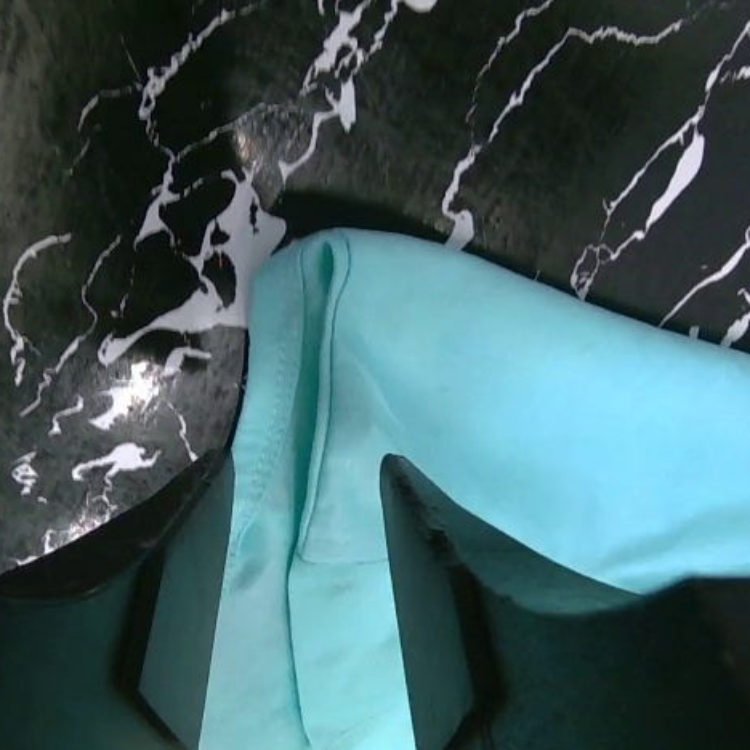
<question>How far to the left or right of where the gripper is pointing is the teal cloth at (x=649, y=455)?
A) left: 0.131m
B) right: 0.131m</question>
<answer>B</answer>
<question>how far till the fingertips are even with the teal cloth at (x=649, y=455)
A) 0.032m
B) 0.054m</question>
<answer>B</answer>
